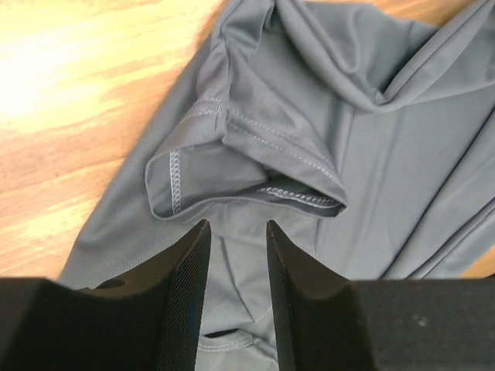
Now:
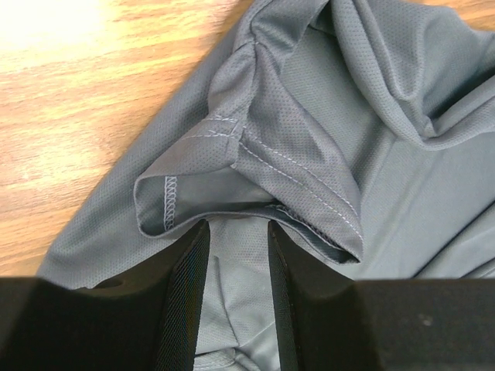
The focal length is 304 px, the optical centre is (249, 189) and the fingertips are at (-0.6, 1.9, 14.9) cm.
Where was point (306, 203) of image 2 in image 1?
[289, 163]
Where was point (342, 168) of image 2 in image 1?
[312, 132]
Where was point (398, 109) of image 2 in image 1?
[348, 82]
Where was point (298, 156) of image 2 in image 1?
[275, 125]
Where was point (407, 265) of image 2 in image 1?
[396, 233]
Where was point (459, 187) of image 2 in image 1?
[423, 152]
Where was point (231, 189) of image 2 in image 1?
[226, 167]
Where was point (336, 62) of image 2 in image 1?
[292, 56]
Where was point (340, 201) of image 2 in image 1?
[316, 158]
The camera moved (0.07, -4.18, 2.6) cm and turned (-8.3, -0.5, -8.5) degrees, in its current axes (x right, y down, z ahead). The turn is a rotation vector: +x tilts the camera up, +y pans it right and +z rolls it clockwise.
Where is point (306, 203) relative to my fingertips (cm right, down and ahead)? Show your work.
Match in image 1: (289, 163)
Lens distortion: small
Corrected for the turn = (289, 163) rotated by (8.3, 0.5, 8.5) degrees = (299, 124)
Disparity in y = 124 - 203 = -79 px
Pixels from centre = 124 - 189 = -65 px
Depth = (focal length * move down - pixels from centre * move ahead) / disparity = (304 * (-4.18) - (-65) * 2.6) / (-79) = (-1270.72 - (-169)) / (-79) = -1101.72 / (-79) = 13.9 cm
Right of the camera = (x - centre x) * depth / focal length = (306 - 249) * 13.9 / 304 = 2.6 cm
Down from the camera = (y - centre y) * depth / focal length = (203 - 189) * 13.9 / 304 = 0.6 cm
Offset = (right, down, depth) - fingertips = (2.6, 0.6, 13.9) - (-0.6, 1.9, 14.9) = (3.2, -1.3, -1.0) cm
If I closed now, would that point be between the fingertips? maybe
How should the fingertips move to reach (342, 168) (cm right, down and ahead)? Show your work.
Match in image 1: (312, 132)
Lens distortion: small
Corrected for the turn = (312, 132) rotated by (8.3, 0.5, 8.5) degrees = (329, 96)
Disparity in y = 96 - 168 = -72 px
Pixels from centre = 96 - 189 = -93 px
Depth = (focal length * move down - pixels from centre * move ahead) / disparity = (304 * (-4.18) - (-93) * 2.6) / (-72) = (-1270.72 - (-241.8)) / (-72) = -1028.92 / (-72) = 14.3 cm
Right of the camera = (x - centre x) * depth / focal length = (342 - 249) * 14.3 / 304 = 4.4 cm
Down from the camera = (y - centre y) * depth / focal length = (168 - 189) * 14.3 / 304 = -1.0 cm
Offset = (right, down, depth) - fingertips = (4.4, -1.0, 14.3) - (-0.6, 1.9, 14.9) = (5.0, -2.9, -0.6) cm
If I closed now, would that point be between the fingertips? no
